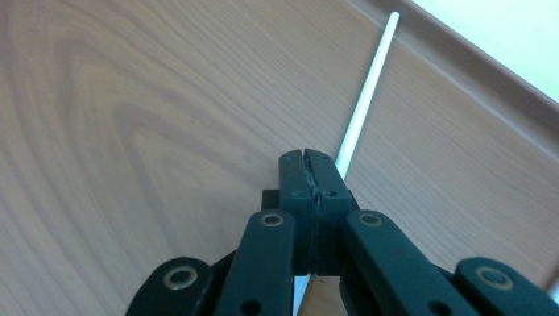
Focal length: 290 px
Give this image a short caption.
Dark gripper over a slim white stick
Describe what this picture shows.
A dark jointed gripper with its fingers together is above a thin white stick on a wood-grain surface.
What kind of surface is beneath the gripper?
A light brown wood-grain surface
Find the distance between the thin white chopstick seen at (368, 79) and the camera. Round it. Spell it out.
thirteen centimetres
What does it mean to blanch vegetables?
Boil briefly, then cool in ice water
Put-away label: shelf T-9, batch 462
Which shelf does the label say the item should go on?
The label says it should go on shelf T-9.
